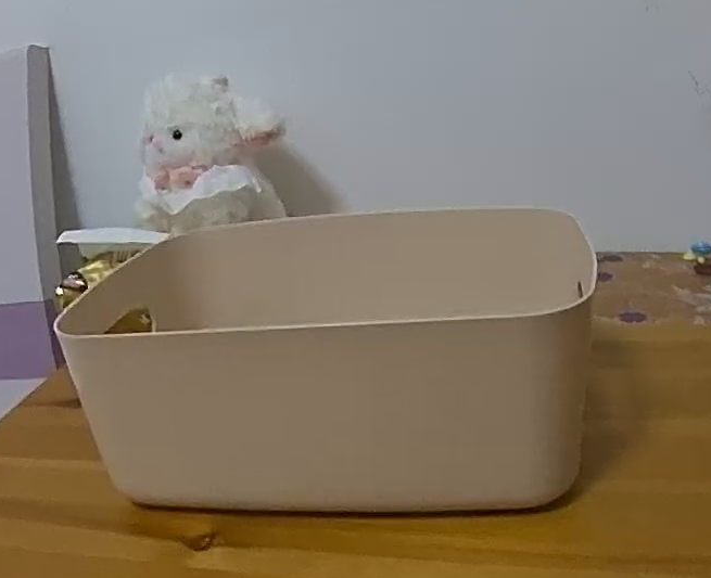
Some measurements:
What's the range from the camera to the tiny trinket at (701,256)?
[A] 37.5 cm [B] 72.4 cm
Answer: [B]
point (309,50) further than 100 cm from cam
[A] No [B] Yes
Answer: [A]
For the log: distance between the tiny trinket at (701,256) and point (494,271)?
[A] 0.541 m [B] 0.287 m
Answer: [B]
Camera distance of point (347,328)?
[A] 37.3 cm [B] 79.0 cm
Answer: [A]
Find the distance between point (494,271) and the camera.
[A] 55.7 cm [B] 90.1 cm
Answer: [A]
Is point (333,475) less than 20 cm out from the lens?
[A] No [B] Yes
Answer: [A]
